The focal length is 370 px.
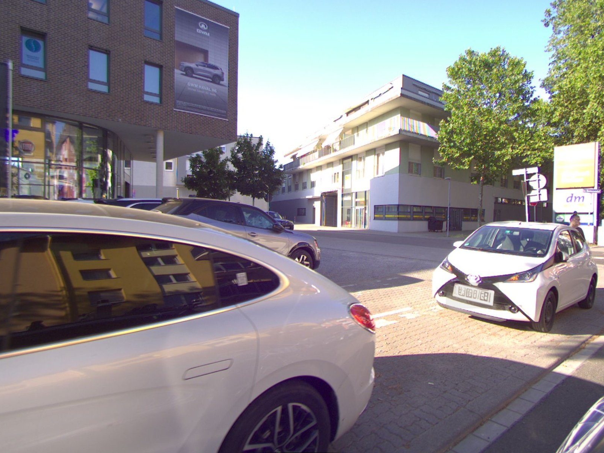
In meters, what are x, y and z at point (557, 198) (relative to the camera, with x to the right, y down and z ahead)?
(16.66, -1.74, 24.40)

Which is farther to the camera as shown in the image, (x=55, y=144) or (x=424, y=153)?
(x=424, y=153)

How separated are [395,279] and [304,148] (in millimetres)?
44584

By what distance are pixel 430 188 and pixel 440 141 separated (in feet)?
14.6

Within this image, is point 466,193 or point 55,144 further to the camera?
point 466,193

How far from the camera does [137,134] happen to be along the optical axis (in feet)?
70.7

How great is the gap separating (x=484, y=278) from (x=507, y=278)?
0.91 feet

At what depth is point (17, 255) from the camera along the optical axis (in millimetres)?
1300

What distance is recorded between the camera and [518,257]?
17.5 ft

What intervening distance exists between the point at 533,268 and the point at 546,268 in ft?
0.75

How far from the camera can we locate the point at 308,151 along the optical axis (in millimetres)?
55205

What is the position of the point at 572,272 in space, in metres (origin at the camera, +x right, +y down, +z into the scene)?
(4.09, 0.67, 5.67)

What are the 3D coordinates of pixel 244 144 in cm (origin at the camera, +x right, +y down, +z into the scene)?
(-423, -574, 2734)

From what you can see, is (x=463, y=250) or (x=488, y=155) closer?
(x=463, y=250)

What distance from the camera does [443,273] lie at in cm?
583

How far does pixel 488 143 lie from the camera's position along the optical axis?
29406mm

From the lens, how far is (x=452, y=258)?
5.88 meters

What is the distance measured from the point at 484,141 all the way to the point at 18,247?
35.8m

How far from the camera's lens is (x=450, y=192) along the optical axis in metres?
38.5

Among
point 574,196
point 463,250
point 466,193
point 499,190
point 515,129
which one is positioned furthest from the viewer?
point 499,190

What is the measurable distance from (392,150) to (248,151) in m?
13.9

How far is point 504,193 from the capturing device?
46350mm

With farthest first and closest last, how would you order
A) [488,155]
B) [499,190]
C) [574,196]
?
1. [499,190]
2. [488,155]
3. [574,196]
